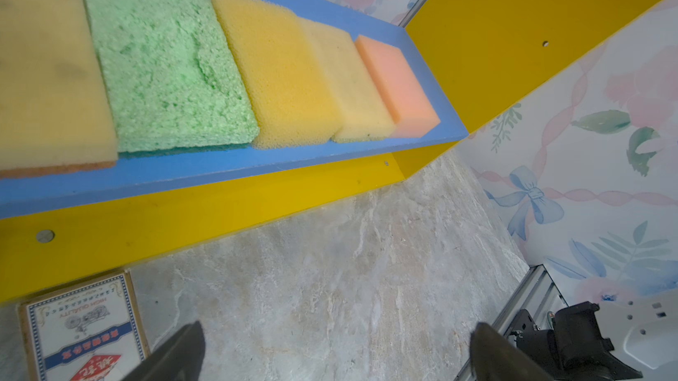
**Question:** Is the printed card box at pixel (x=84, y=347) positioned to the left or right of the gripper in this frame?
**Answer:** From what I can see, left.

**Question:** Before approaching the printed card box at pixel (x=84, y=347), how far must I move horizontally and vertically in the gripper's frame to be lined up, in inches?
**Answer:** Move the gripper 6.7 inches to the left and 3.6 inches down.

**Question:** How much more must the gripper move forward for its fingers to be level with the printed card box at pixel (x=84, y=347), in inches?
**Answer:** I'd say 2.4 inches.

